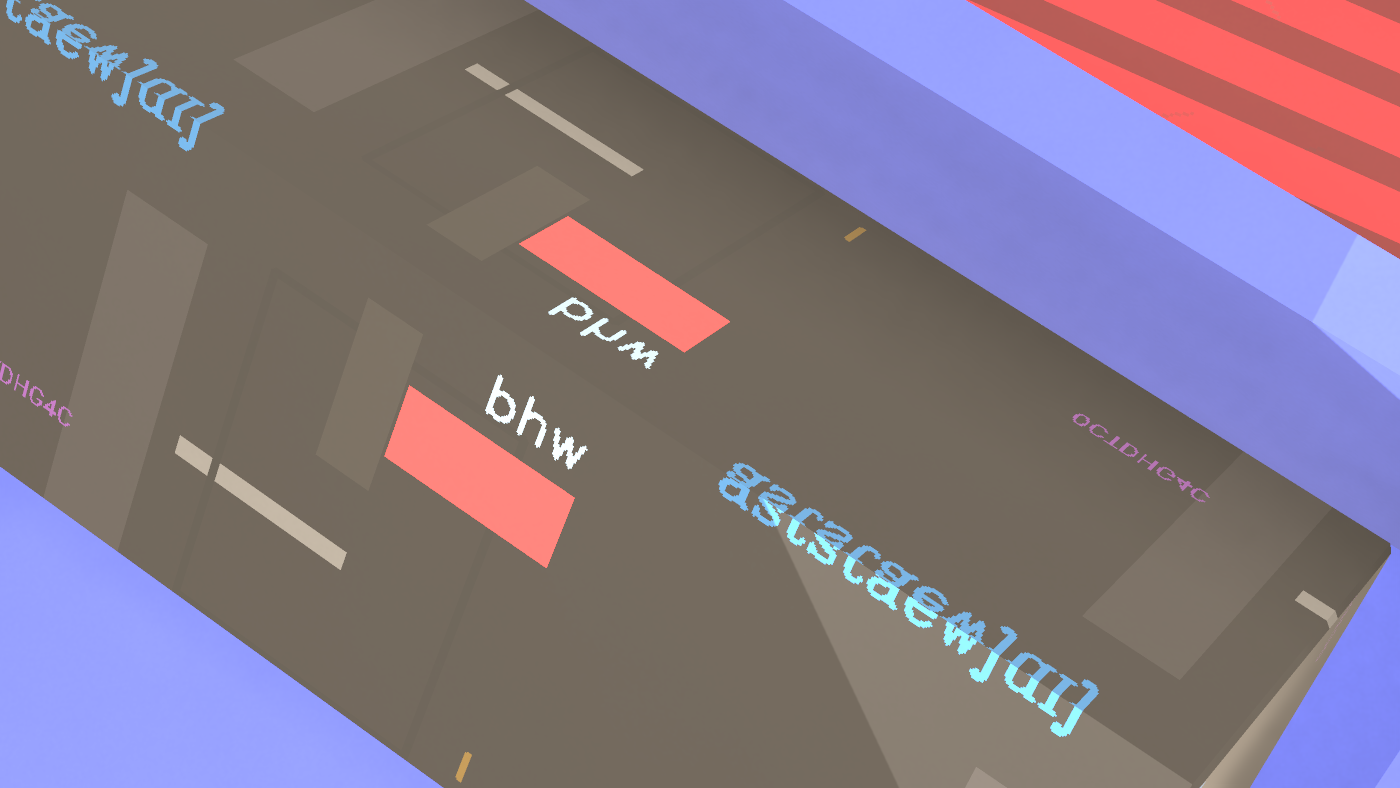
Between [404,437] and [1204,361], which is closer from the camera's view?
[404,437]

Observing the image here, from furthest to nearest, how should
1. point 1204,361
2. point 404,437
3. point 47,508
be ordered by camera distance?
point 47,508 → point 1204,361 → point 404,437

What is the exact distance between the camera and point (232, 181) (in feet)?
1.29

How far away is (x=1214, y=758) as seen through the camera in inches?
14.06

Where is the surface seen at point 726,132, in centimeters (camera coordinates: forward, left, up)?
(43.8, -0.4, 3.8)

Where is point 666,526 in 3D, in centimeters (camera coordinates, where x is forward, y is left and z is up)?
(37.8, 0.4, -1.7)

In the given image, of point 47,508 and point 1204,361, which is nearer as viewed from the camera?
point 1204,361

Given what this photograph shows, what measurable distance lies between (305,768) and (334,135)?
115mm

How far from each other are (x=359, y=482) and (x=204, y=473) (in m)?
0.03

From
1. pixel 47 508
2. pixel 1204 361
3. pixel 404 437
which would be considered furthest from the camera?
pixel 47 508

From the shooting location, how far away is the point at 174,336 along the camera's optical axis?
40.9 centimetres

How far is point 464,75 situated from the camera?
0.43m

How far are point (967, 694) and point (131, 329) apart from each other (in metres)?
0.13

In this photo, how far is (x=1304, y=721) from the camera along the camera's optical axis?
453 millimetres

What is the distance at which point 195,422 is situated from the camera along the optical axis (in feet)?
1.35

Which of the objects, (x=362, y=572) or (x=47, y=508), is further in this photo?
(x=47, y=508)

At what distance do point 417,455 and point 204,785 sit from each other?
10.1 centimetres

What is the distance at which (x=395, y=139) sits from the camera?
40.6cm

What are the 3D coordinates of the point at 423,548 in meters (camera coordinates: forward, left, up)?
(0.400, 0.037, -0.020)

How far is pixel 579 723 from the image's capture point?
397mm

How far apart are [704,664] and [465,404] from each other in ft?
0.15

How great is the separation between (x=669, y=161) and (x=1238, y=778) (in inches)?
4.55

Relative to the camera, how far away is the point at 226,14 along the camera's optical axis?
41.7 cm
